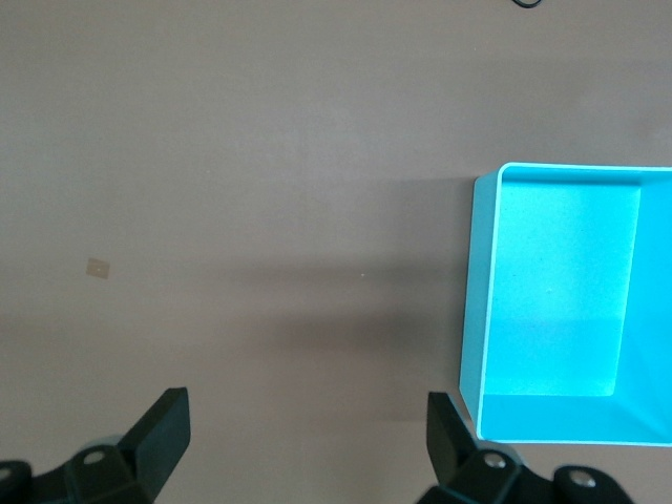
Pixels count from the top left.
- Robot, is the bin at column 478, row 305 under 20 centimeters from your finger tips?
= no
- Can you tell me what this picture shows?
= An empty bright blue bin sits on a plain greyish-beige surface, with black gripper fingers reaching in from the bottom edge and a small tan square lying off to the left.
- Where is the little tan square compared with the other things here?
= It is on the plain surface, to the left of the blue bin.
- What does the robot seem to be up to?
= Perhaps picking something up to put in a container, though it's holding nothing visible.
